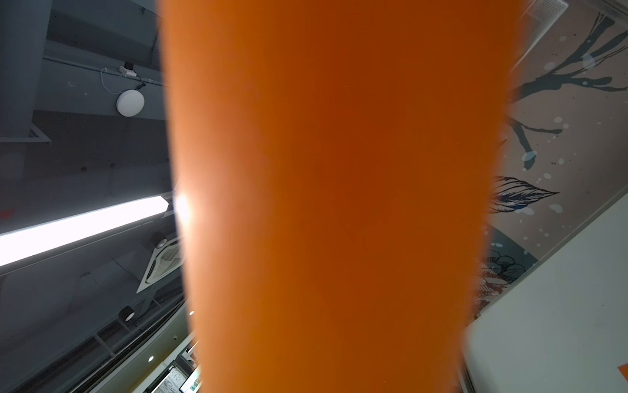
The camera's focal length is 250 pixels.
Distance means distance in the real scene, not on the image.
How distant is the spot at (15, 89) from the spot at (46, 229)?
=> Roughly 125.8 centimetres
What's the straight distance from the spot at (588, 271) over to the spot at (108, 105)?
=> Roughly 271.1 centimetres
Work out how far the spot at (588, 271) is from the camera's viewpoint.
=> Roughly 48.7 centimetres
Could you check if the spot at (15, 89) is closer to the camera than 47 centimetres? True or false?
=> False
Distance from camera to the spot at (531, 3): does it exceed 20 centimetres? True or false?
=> True
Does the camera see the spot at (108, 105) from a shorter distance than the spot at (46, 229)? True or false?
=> False
